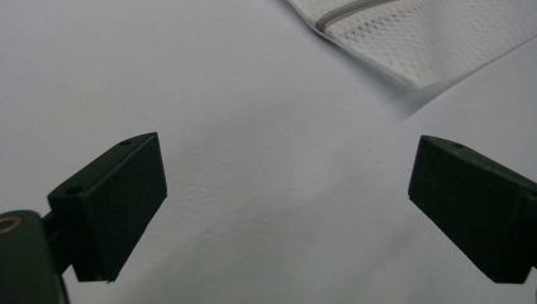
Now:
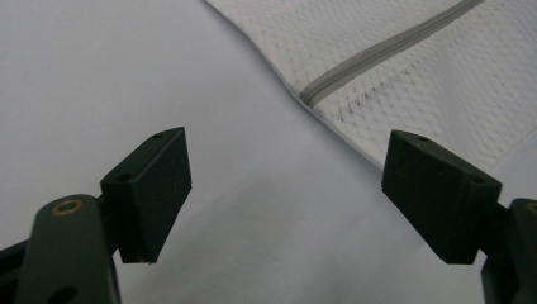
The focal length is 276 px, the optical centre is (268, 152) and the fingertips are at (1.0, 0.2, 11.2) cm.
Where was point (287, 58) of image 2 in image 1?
[307, 1]
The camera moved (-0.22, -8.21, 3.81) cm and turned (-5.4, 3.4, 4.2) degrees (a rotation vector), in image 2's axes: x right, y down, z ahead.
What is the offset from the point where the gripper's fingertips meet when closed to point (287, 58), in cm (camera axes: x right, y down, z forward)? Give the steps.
Same point in image 1: (307, 1)
Lens distortion: small
Corrected for the turn = (307, 1) rotated by (5.4, -3.4, -4.2) degrees = (280, -36)
Shift in y = -36 − 58 = -94 px
Pixels from centre = -36 − 152 = -188 px
Depth = (focal length × move down − pixels from centre × move ahead) / shift = (276 × (-8.21) − (-188) × 3.81) / (-94) = (-2265.96 − (-716.28)) / (-94) = -1549.68 / (-94) = 16.5 cm
Right of the camera = (x − centre x) × depth / focal length = (287 − 268) × 16.5 / 276 = 1.1 cm
Down from the camera = (y − centre y) × depth / focal length = (58 − 152) × 16.5 / 276 = -5.6 cm
From the fingertips = (right, down, depth) − fingertips = (1.1, -5.6, 16.5) − (1.0, 0.2, 11.2) = (0.1, -5.8, 5.3) cm
Between the fingers? no
